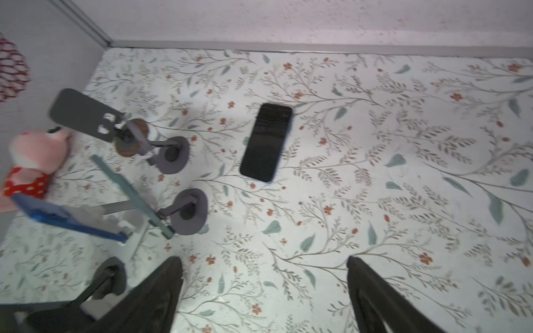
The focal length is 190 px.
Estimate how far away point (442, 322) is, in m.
0.235
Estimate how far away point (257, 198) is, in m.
0.338
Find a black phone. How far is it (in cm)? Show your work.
Position in the image: (271, 126)
Edges: (254, 178), (278, 104)
Apparent span = √((278 − 254)² + (178 − 104)²) = 78 px
True span ≈ 14.5 cm
Distance from the camera = focal length × true span / apparent span = 190 × 14.5 / 78 = 35.3 cm
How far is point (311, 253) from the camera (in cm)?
29.3
